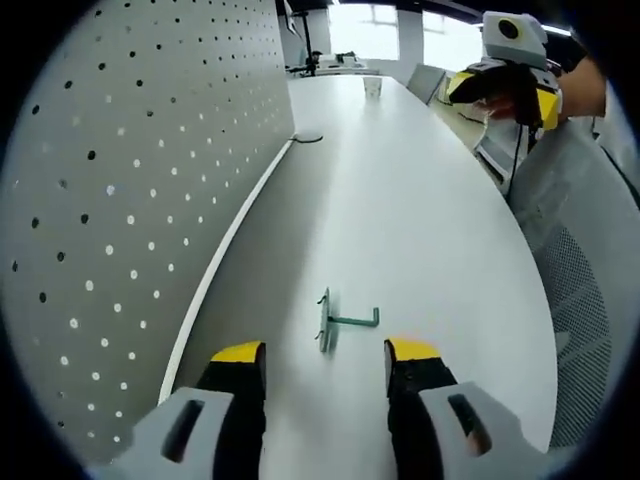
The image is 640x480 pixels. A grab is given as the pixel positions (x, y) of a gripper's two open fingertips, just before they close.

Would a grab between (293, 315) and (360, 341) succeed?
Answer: Yes

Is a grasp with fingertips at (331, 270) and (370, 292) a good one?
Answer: No

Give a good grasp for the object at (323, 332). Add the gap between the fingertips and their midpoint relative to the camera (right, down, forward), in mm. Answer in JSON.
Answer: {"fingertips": [[306, 322], [344, 324]], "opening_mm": 27, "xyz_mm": [2, 57, 144]}

